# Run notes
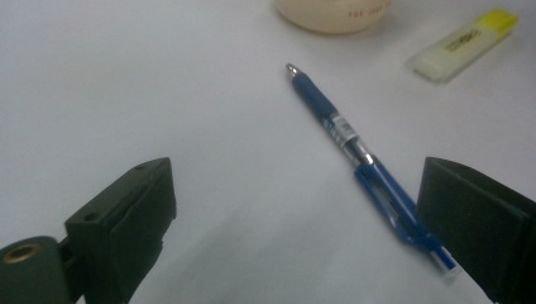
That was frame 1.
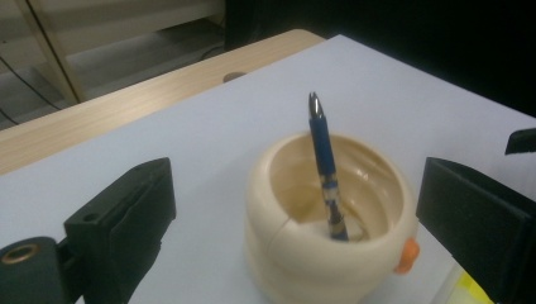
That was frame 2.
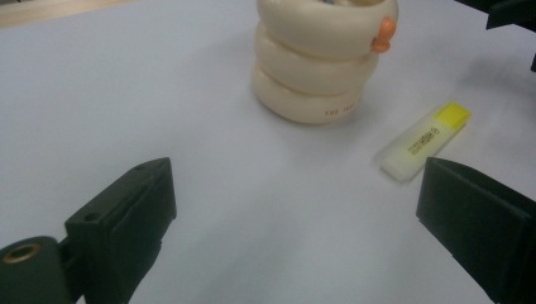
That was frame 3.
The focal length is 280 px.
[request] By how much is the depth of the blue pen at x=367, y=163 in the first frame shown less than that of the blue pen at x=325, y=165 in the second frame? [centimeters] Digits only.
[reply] 3.6
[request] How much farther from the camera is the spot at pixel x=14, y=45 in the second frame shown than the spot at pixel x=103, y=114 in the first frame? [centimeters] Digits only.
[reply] 87.7
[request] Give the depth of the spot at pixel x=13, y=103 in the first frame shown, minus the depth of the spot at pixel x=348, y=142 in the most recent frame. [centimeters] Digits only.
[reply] -6.2
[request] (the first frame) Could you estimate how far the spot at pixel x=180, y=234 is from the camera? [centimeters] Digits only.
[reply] 12.6
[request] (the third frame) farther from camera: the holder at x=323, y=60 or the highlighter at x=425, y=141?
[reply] highlighter
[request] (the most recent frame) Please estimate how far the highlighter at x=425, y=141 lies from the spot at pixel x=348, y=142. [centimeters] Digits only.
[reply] 6.2
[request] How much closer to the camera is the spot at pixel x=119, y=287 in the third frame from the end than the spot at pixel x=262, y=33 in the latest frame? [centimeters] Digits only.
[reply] 14.2
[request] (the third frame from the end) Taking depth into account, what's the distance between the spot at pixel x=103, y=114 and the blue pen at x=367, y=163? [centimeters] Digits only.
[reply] 15.8
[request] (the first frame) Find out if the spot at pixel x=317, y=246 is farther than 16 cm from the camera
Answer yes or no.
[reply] no
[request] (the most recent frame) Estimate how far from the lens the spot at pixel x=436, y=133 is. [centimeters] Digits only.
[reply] 23.3
